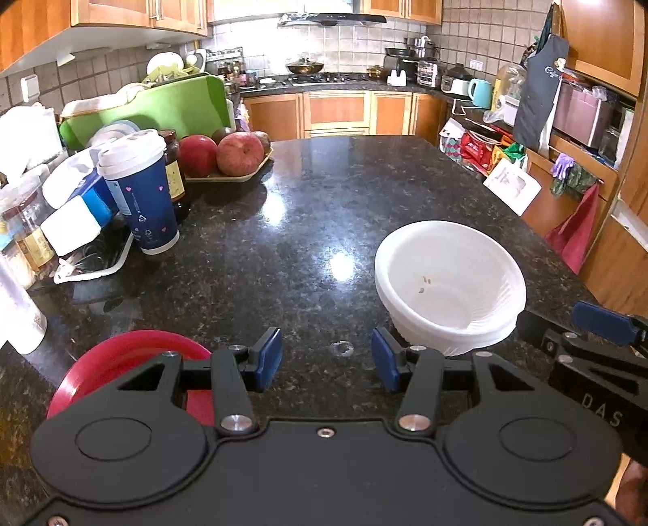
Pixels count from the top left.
The spot at pixel (587, 261): more than 0.51 metres from the lens or not? (Y/N) -> Y.
Which one is closer to the lens, the spot at pixel (72, 216) or the spot at pixel (376, 56), in this image? -> The spot at pixel (72, 216) is closer to the camera.
Find the depth of the spot at pixel (380, 40). -> Somewhere near 2.455 metres.
Checking: how far is the spot at pixel (376, 56) from the spot at pixel (196, 227)? -> 3.124 metres
Is it more than 0.2 metres from the camera to the spot at pixel (196, 227)? (Y/N) -> Y.
